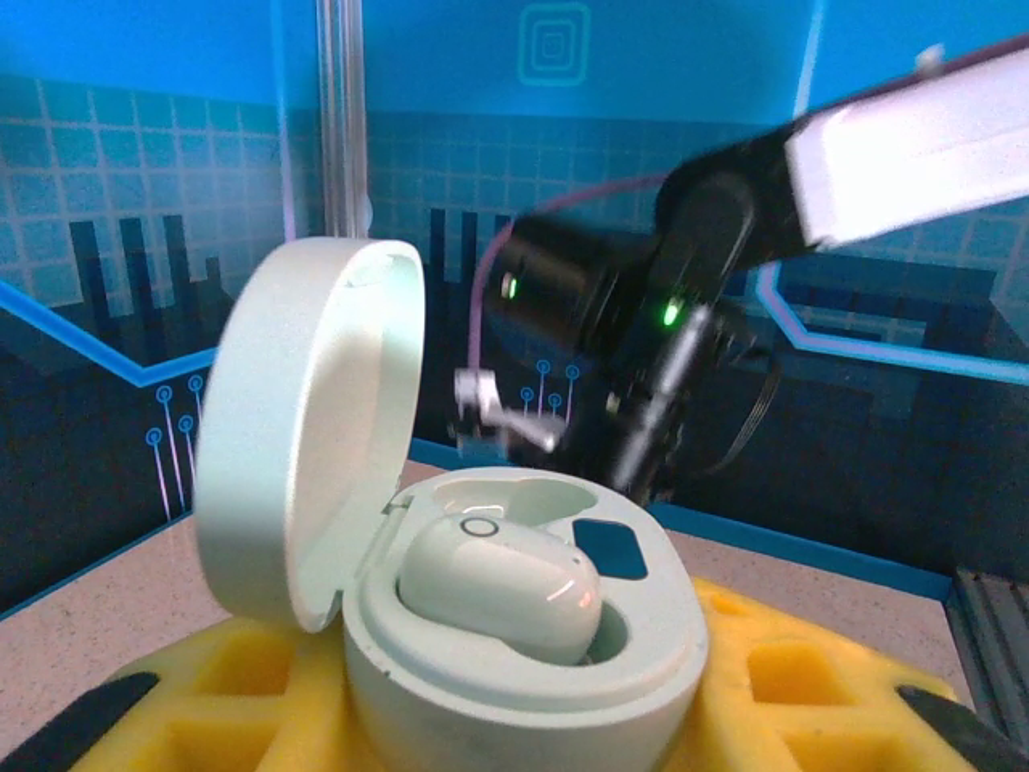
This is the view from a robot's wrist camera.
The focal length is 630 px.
### In a Cartesian frame with y pointing up over the image, would subtracting the y of the earbud at (499,578) from the y of the lid give a negative or positive number?
positive

### If a waterline drawn on the image rose steadily from its bottom edge, which of the lid or the earbud at (499,578) would it reach last?
the lid

### If a spotlight crossed the photo starting at the left edge, would it light the lid before or after lighting the centre?
before

### With col = int(2 * x / width), which index would the lid get, column 0 or column 1?
column 0

